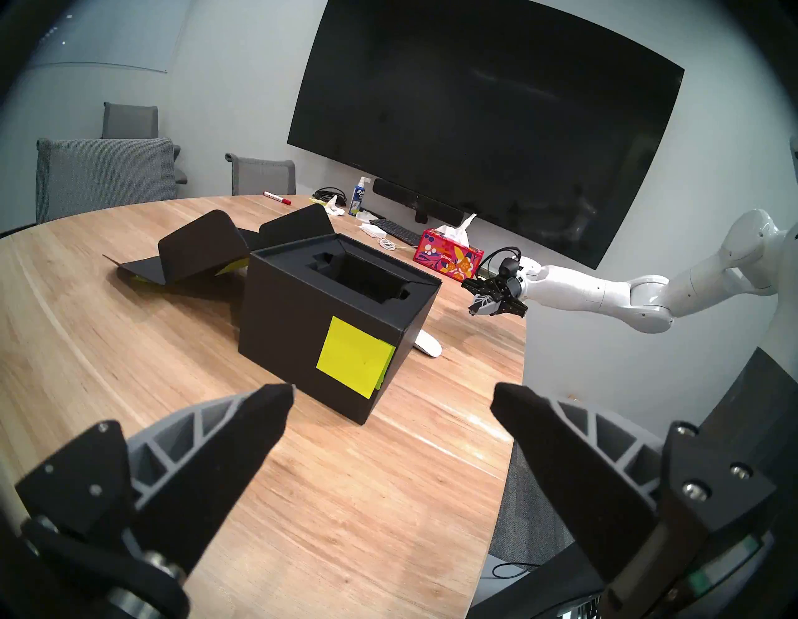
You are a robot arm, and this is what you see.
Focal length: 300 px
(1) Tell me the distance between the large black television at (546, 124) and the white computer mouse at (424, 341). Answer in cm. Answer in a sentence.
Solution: My estimate is 112.5 cm.
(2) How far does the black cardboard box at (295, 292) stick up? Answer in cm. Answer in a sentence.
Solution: Its top is 15.5 cm up.
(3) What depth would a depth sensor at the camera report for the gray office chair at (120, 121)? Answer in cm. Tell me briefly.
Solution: 163.9 cm, roughly.
